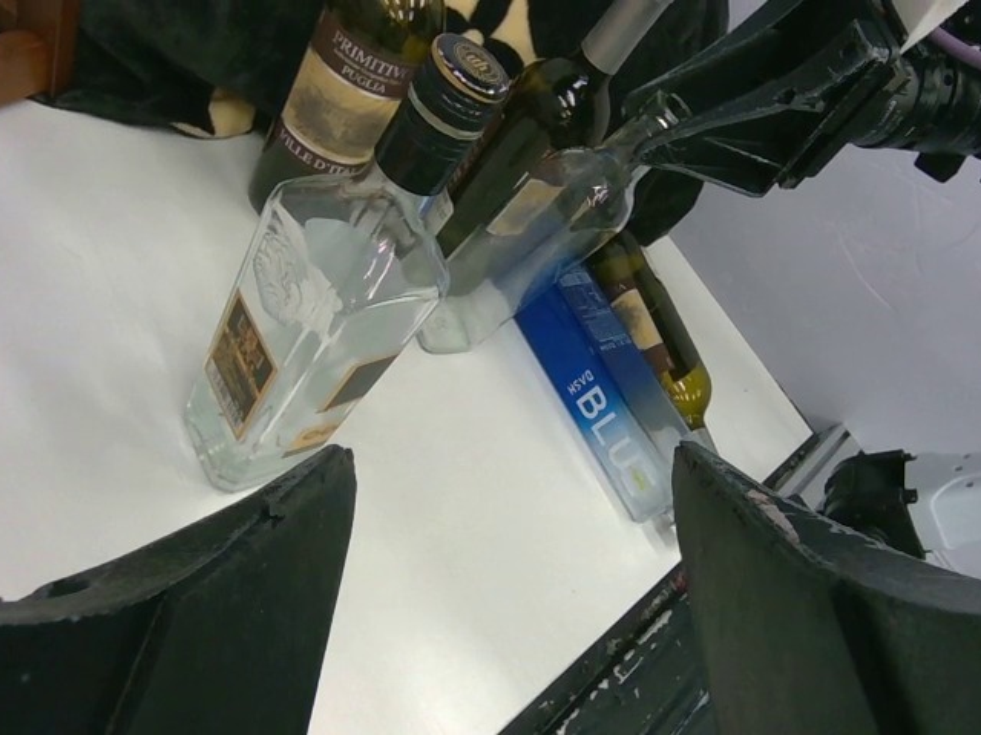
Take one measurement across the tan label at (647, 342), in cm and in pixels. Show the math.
Real size ≈ 8.2 cm
Opposite edges: (623, 293), (662, 371)
Apparent size = sqrt((662 - 623)^2 + (371 - 293)^2) = 87 px
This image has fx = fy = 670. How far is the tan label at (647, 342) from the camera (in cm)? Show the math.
Distance = focal length * real size / apparent size = 670 * 8.2 / 87 = 63.1 cm
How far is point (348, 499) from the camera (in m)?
0.142
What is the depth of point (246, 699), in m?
0.088
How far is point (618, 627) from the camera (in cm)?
48.6
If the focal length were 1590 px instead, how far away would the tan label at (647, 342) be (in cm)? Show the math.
Distance = focal length * real size / apparent size = 1590 * 8.2 / 87 = 149.9 cm
